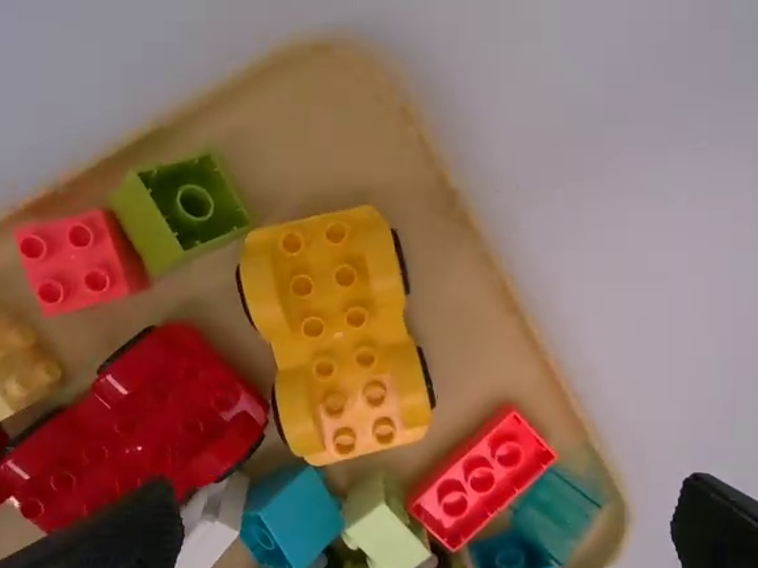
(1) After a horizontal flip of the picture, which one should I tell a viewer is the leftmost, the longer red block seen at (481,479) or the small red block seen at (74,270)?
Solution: the longer red block
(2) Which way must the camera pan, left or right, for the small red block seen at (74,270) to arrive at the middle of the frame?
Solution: left
